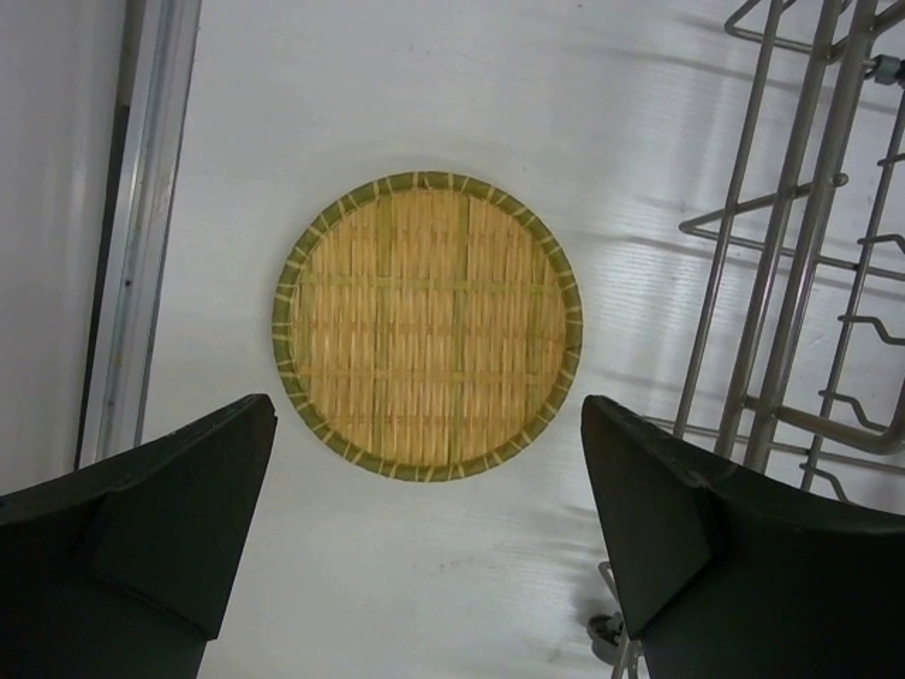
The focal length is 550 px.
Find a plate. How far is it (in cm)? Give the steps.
Location: (427, 326)
Edge pixels: (273, 326), (581, 326)
Size in pixels = 581 - 273 = 308 px
Real size: about 17.6 cm
Depth = focal length * real size / size in pixels = 550 * 17.6 / 308 = 31.4 cm
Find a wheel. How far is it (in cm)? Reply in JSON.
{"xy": [607, 638], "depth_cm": 33.4}
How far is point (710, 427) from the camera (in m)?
0.348
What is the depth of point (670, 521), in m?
0.091
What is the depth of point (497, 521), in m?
0.349
